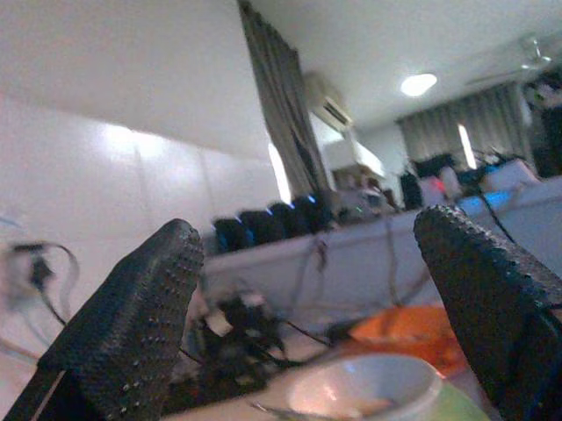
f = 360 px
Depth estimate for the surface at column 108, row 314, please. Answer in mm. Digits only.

62

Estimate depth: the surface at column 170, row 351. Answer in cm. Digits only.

8.1

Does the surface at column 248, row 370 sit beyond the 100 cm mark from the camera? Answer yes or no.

no

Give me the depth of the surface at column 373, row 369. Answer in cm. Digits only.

42.4

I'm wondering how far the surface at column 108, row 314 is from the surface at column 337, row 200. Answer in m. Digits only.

0.872

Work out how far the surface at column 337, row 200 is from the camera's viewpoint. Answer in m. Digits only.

0.916

